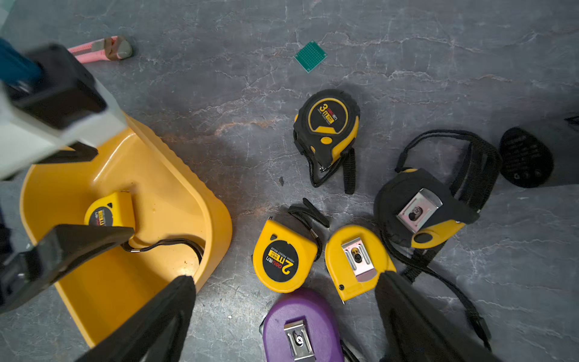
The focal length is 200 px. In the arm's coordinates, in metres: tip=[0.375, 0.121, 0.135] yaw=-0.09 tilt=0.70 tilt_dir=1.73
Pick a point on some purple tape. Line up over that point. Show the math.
Purple tape: at (301, 325)
Where the gripper would land: (308, 256)
Error right in the picture ≈ -0.007 m
Error up in the picture ≈ -0.054 m
Picture right, in the arm's axes = (cos(yaw), sin(yaw)) = (cos(-0.09), sin(-0.09)) = (0.996, -0.090)
Picture up, in the arm's axes = (-sin(yaw), cos(yaw)) = (0.090, 0.996)
Move = error right * picture right + error up * picture up = -0.007 * (0.996, -0.090) + (-0.054) * (0.090, 0.996) = (-0.012, -0.053) m
New position = tip + move = (0.375, 0.121) + (-0.012, -0.053) = (0.363, 0.068) m
Length of the move = sqrt((-0.012)^2 + (-0.053)^2) = 0.054 m
Lined up before the move (within 0.02 m)? 0.054 >= 0.02, so no
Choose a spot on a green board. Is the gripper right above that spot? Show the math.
Green board: at (310, 56)
Where the gripper would land: (308, 256)
Error right in the picture ≈ 0.006 m
Error up in the picture ≈ 0.216 m
Picture right, in the arm's axes = (cos(yaw), sin(yaw)) = (cos(-0.09), sin(-0.09)) = (0.996, -0.090)
Picture up, in the arm's axes = (-sin(yaw), cos(yaw)) = (0.090, 0.996)
Move = error right * picture right + error up * picture up = 0.006 * (0.996, -0.090) + 0.216 * (0.090, 0.996) = (0.025, 0.215) m
New position = tip + move = (0.375, 0.121) + (0.025, 0.215) = (0.400, 0.336) m
Length of the move = sqrt(0.025^2 + 0.215^2) = 0.216 m
Lined up (within 0.02 m)? 0.216 >= 0.02, so no
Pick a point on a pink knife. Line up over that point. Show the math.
Pink knife: at (99, 47)
Where the gripper would land: (308, 256)
Error right in the picture ≈ -0.328 m
Error up in the picture ≈ 0.283 m
Picture right, in the arm's axes = (cos(yaw), sin(yaw)) = (cos(-0.09), sin(-0.09)) = (0.996, -0.090)
Picture up, in the arm's axes = (-sin(yaw), cos(yaw)) = (0.090, 0.996)
Move = error right * picture right + error up * picture up = -0.328 * (0.996, -0.090) + 0.283 * (0.090, 0.996) = (-0.301, 0.311) m
New position = tip + move = (0.375, 0.121) + (-0.301, 0.311) = (0.074, 0.432) m
Length of the move = sqrt((-0.301)^2 + 0.311^2) = 0.433 m
Lined up before the move (within 0.02 m)? 0.433 >= 0.02, so no
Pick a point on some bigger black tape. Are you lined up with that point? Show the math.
Bigger black tape: at (419, 212)
Where the gripper would land: (308, 256)
Error right in the picture ≈ 0.095 m
Error up in the picture ≈ 0.038 m
Picture right, in the arm's axes = (cos(yaw), sin(yaw)) = (cos(-0.09), sin(-0.09)) = (0.996, -0.090)
Picture up, in the arm's axes = (-sin(yaw), cos(yaw)) = (0.090, 0.996)
Move = error right * picture right + error up * picture up = 0.095 * (0.996, -0.090) + 0.038 * (0.090, 0.996) = (0.098, 0.029) m
New position = tip + move = (0.375, 0.121) + (0.098, 0.029) = (0.473, 0.150) m
Length of the move = sqrt(0.098^2 + 0.029^2) = 0.102 m
Lined up (within 0.02 m)? 0.102 >= 0.02, so no
